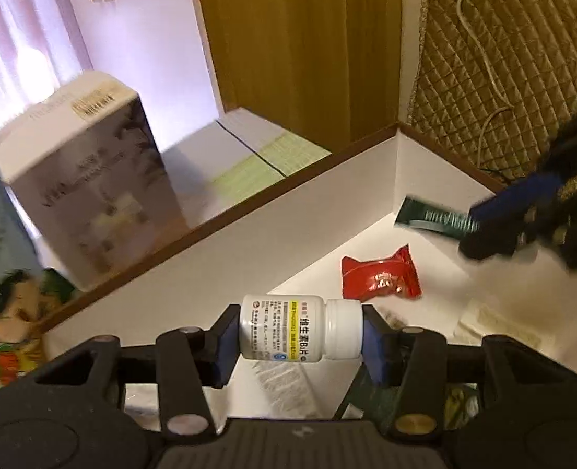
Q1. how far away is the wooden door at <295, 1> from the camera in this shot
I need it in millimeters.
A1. It's roughly 548 mm from the lens.

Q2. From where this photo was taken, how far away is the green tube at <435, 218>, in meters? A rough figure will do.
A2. Depth: 0.21 m.

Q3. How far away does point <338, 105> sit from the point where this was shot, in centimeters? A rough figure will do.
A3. 77 cm from the camera.

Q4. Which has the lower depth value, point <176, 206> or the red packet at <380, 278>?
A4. Pretty sure it's the red packet at <380, 278>.

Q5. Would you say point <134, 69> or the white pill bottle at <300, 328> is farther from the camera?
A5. Point <134, 69> sits farther back.

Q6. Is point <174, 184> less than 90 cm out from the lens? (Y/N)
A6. Y

